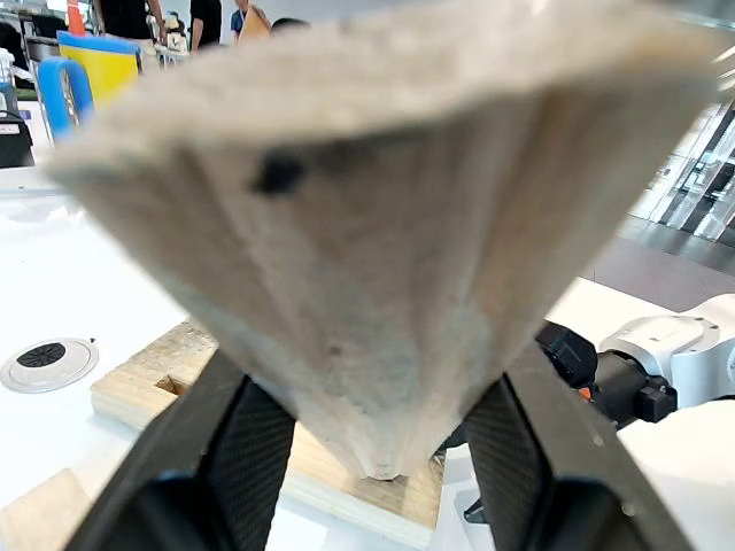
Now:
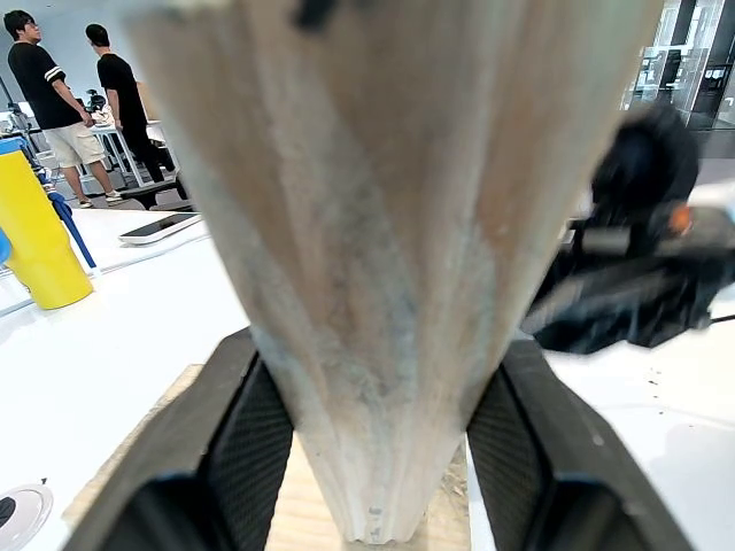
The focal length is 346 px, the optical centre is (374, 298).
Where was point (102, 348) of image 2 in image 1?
hidden
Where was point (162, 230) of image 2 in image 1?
hidden
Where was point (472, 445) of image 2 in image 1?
on the gripper
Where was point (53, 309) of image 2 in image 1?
hidden
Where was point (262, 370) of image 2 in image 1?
on the gripper
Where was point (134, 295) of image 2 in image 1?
hidden
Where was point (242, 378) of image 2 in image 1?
on the gripper
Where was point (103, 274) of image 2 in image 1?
hidden
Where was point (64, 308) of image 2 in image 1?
hidden
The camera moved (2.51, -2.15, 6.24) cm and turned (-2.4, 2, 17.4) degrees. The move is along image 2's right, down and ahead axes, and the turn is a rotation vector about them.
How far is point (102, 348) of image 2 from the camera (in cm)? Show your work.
Match in image 1: hidden, so can't triangulate
Depth by eye ≈ 33.3 cm
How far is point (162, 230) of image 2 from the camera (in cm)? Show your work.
Match in image 1: hidden, so can't triangulate
Depth by eye ≈ 58.8 cm
